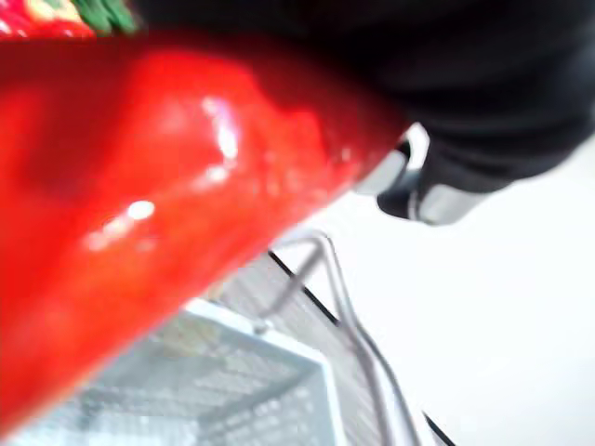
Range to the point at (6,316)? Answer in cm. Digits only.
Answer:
2.9
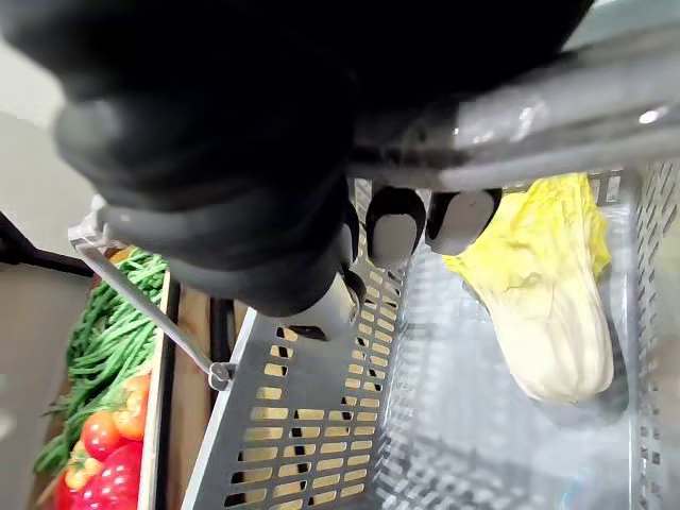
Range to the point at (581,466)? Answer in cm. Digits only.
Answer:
21.9
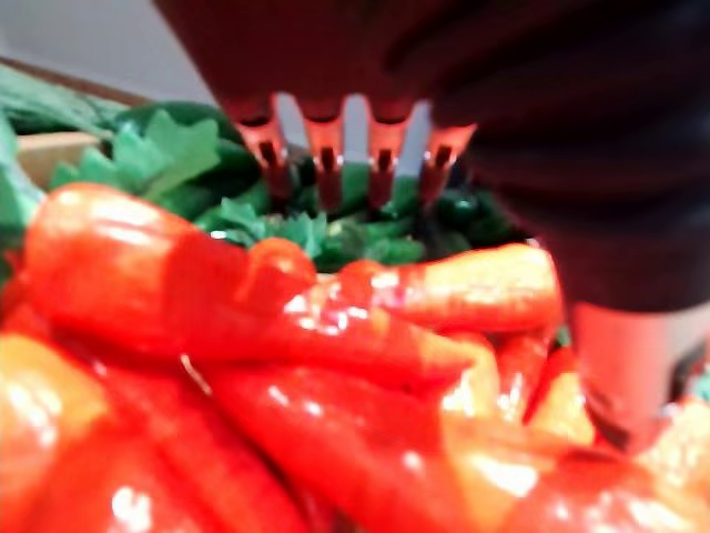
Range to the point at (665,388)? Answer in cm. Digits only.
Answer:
6.7
